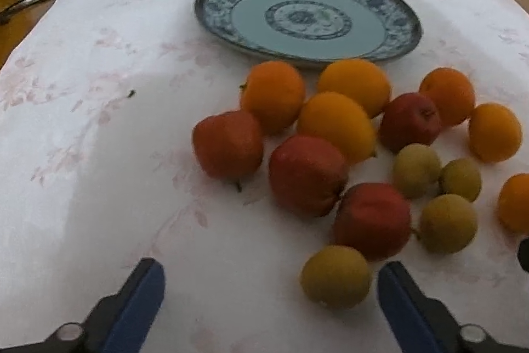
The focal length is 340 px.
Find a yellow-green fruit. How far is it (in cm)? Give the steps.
Position in the image: (336, 276)
Edge pixels: (301, 270), (371, 285)
Apparent size = sqrt((371 - 301)^2 + (285 - 270)^2) = 72 px
Actual size: about 2.5 cm
Distance = focal length * actual size / apparent size = 340 * 2.5 / 72 = 11.8 cm
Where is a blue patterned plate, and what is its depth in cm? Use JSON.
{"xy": [308, 20], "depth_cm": 24.3}
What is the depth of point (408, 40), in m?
0.215
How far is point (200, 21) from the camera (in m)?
0.209
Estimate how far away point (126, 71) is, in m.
0.206
